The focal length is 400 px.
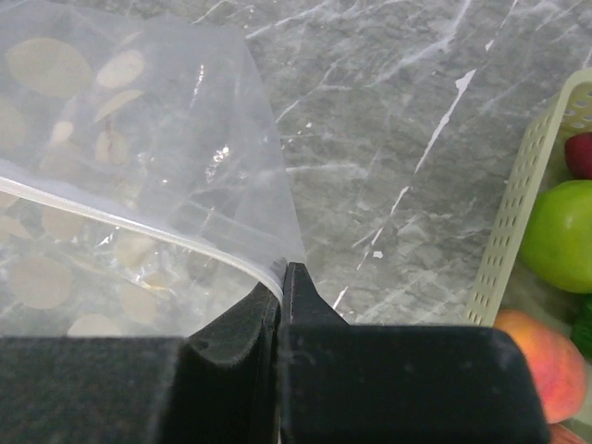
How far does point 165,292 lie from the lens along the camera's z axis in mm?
370

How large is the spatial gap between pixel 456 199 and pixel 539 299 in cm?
10.3

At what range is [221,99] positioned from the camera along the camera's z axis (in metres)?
0.371

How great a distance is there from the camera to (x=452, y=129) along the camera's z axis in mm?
336

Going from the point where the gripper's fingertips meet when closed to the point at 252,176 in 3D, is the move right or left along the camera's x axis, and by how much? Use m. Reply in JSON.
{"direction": "left", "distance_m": 0.038}

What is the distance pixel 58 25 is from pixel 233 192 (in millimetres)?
230

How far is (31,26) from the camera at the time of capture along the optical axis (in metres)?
0.381

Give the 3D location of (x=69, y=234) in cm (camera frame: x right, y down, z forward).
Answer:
(-20.4, 1.1, 36.6)

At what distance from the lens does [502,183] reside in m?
0.328

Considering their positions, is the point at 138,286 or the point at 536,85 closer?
the point at 536,85

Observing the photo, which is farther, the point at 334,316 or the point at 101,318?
the point at 101,318

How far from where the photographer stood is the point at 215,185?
1.235 feet

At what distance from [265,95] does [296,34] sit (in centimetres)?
6.2

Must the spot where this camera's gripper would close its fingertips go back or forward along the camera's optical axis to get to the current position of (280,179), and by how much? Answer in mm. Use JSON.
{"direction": "forward", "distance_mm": 210}

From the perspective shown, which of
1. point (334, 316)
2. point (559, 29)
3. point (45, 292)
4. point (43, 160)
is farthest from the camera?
point (45, 292)

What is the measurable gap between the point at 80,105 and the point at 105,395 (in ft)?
1.328

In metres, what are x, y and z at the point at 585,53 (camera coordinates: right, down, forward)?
(0.238, -0.139, 0.321)

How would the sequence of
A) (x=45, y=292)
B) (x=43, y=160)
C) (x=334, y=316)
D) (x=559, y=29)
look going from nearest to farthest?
(x=334, y=316)
(x=559, y=29)
(x=43, y=160)
(x=45, y=292)

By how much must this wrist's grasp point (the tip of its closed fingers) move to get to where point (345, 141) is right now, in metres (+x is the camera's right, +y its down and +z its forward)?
(0.046, -0.088, 0.201)

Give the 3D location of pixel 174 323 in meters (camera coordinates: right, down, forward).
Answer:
(-0.111, 0.092, 0.369)

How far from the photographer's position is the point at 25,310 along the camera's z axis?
39.5cm

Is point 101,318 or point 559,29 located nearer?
point 559,29

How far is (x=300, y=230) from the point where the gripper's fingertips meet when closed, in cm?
20.4

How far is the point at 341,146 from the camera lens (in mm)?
350

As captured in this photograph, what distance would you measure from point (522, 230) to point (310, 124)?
0.192 meters

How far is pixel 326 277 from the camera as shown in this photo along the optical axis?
34.8 cm

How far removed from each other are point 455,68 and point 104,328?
15.45 inches
